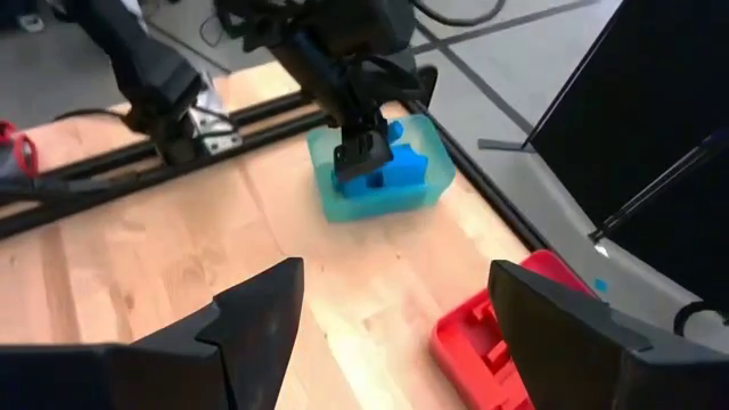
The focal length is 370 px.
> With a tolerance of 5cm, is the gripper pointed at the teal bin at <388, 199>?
No.
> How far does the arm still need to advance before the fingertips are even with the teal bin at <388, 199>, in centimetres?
Around 37.6cm.
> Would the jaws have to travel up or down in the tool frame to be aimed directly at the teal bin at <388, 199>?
Down.
